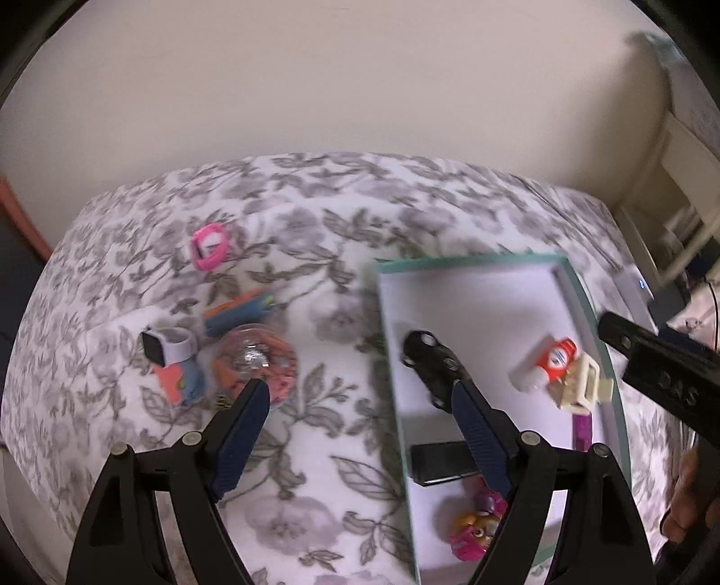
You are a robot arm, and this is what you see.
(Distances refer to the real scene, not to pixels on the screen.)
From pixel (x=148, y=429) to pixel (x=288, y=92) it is 489 mm.
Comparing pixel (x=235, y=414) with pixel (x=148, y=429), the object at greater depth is pixel (x=148, y=429).
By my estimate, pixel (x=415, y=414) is 210 mm from the camera.
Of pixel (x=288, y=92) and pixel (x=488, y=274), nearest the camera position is pixel (x=488, y=274).
